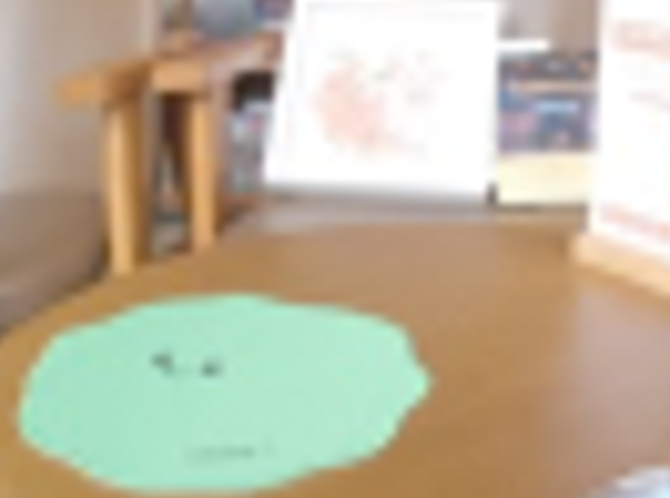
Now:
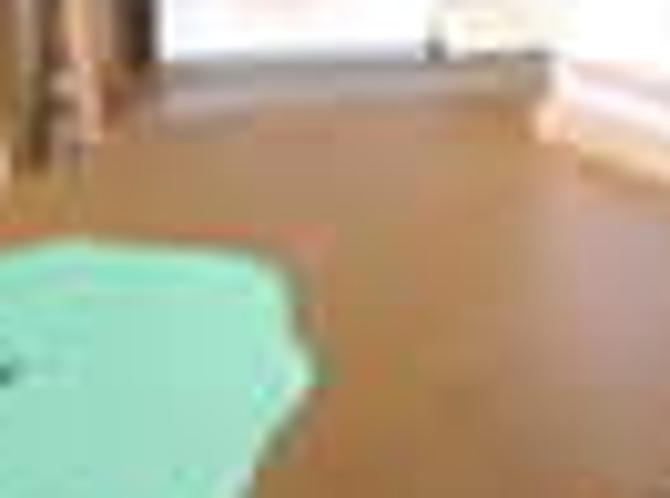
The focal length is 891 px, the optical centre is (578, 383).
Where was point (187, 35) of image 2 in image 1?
[287, 164]
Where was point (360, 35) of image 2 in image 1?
[430, 180]
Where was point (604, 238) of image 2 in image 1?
[618, 324]
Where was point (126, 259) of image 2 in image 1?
[289, 311]
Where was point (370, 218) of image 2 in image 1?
[461, 302]
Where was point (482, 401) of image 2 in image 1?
[537, 404]
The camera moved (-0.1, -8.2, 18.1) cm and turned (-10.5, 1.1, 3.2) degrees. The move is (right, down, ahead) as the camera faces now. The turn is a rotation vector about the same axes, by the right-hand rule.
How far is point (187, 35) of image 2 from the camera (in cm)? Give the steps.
Same point in image 1: (287, 164)
Lens distortion: too large to triangulate
Depth by eye: about 83.9 cm
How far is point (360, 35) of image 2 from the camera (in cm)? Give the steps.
Same point in image 1: (430, 180)
Lens distortion: too large to triangulate
Depth by eye: about 87.1 cm
